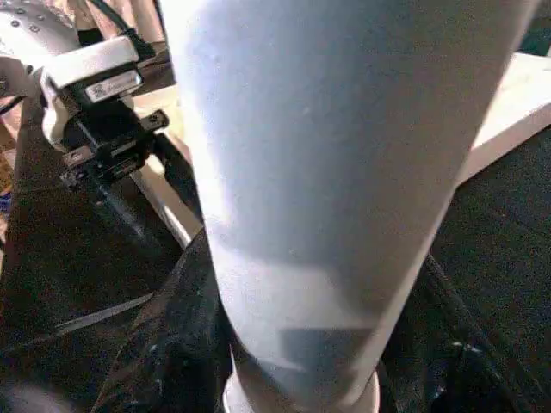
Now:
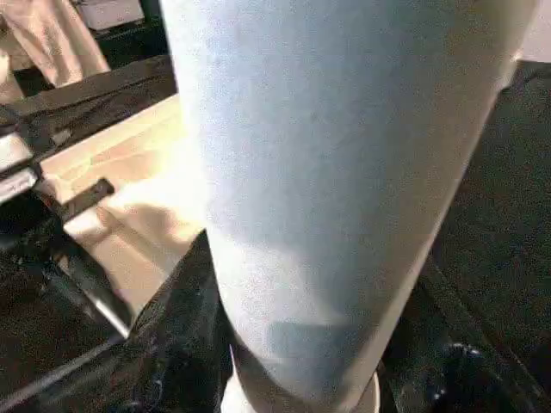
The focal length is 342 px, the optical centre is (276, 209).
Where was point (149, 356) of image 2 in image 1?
on the gripper
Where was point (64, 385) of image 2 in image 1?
[120, 316]
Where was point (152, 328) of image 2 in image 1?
on the gripper
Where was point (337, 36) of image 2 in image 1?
moved
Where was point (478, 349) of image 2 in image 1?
on the gripper
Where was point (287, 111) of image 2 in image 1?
moved
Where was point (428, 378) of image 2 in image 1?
on the gripper
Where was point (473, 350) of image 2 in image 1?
on the gripper
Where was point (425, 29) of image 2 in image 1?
on the gripper
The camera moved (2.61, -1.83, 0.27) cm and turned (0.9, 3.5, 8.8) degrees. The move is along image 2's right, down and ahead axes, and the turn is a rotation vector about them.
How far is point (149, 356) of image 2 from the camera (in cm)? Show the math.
In image 1: it moves with the camera, so can't triangulate
Estimated depth: about 6.0 cm
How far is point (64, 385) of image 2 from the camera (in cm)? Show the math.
In image 1: (120, 316)
Lens distortion: small
With the camera's turn undone = (120, 316) rotated by (-0.9, -3.5, -8.8) degrees = (113, 350)
Shift in x = 113 - 64 = 49 px
Pixels from centre = 113 - 276 = -163 px
Depth = (focal length * move right - pixels from centre * move ahead) / shift = (342 * 2.61 - (-163) * 0.27) / 49 = (892.62 - (-44.01)) / 49 = 936.63 / 49 = 19.1 cm
